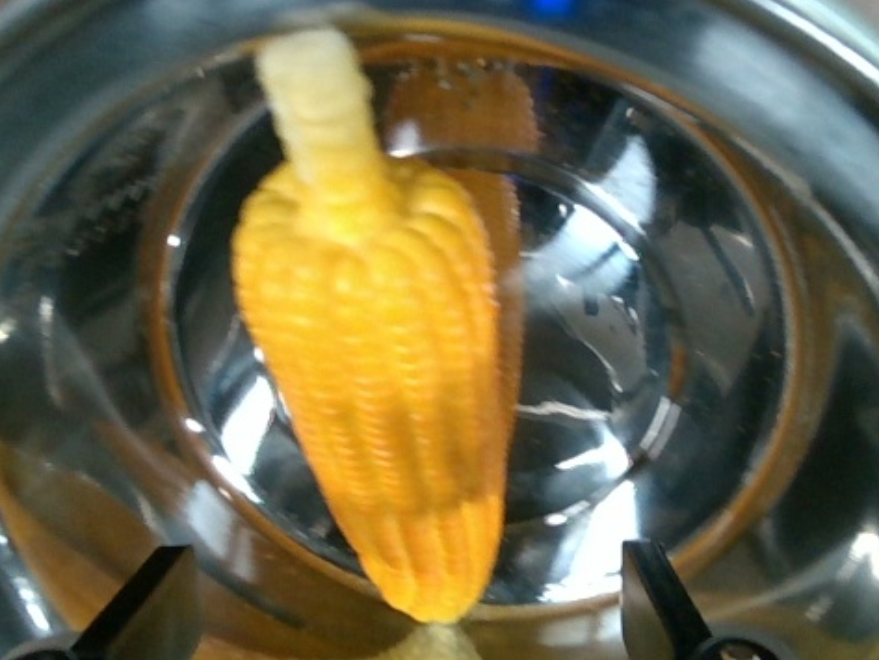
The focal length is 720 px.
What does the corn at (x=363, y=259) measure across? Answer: about 58 mm
